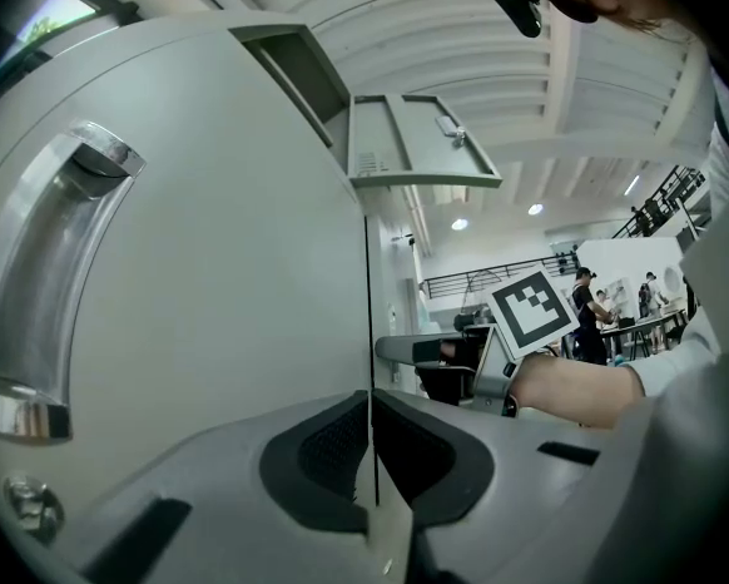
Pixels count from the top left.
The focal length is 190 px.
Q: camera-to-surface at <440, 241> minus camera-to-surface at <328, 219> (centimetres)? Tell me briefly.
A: Close to 639.1 cm.
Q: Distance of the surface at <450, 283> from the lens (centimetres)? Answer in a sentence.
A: It's about 655.4 cm away.
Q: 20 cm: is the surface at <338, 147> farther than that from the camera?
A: yes
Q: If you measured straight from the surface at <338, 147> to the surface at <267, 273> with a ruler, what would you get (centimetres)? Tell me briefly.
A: Looks like 39.6 cm.
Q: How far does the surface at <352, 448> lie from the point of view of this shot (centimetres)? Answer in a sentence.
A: It's 8.2 cm away.
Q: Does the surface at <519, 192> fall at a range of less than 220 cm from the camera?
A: no
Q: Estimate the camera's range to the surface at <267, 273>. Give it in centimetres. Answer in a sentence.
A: It's about 10.1 cm away.
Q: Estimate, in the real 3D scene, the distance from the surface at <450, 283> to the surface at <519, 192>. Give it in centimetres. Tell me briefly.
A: Somewhere around 379.9 cm.
